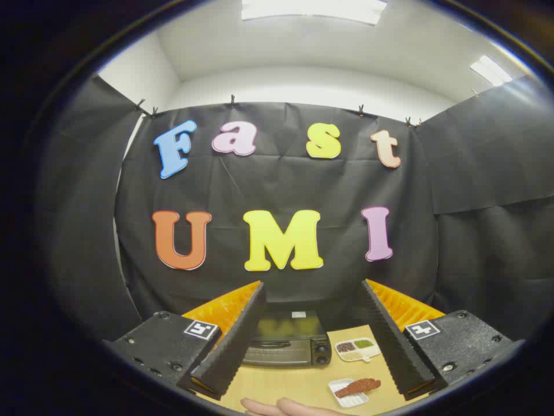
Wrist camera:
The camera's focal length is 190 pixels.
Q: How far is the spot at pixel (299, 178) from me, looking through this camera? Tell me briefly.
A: 34.5 in.
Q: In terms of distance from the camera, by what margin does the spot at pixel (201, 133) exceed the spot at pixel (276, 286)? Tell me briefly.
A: It's 5.9 in farther away.
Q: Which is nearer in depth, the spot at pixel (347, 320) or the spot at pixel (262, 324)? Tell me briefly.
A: Looks like the spot at pixel (262, 324).
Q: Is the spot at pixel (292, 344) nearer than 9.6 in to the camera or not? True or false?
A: False.
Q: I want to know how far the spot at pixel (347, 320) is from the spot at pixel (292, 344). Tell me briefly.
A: It's about 19.1 in.
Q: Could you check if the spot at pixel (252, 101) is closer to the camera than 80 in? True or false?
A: True.
